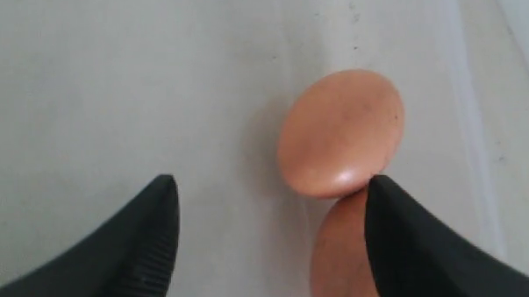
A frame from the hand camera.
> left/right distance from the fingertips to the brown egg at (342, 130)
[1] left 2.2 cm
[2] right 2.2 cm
[2]
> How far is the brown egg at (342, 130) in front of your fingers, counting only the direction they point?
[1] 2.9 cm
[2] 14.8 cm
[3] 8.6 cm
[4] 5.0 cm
[1]
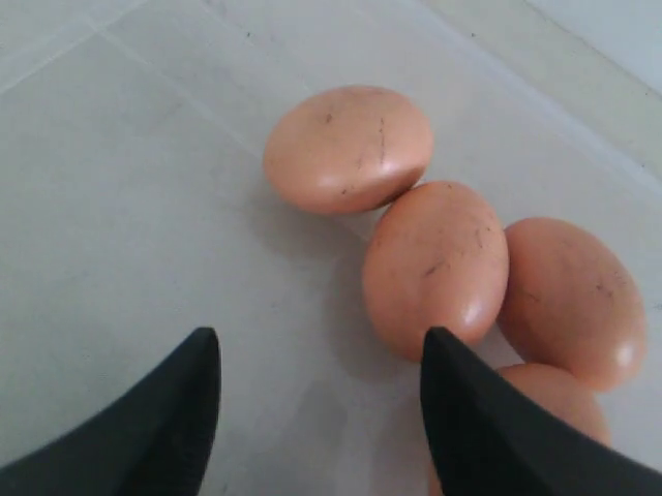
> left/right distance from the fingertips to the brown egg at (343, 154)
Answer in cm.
right 0.5 cm
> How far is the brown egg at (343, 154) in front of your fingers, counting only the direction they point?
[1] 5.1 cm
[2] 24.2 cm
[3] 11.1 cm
[1]
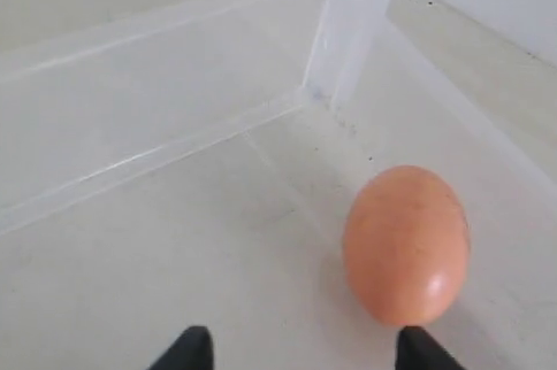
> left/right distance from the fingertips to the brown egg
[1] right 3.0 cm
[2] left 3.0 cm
[1]
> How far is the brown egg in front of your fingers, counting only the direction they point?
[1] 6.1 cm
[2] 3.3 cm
[1]
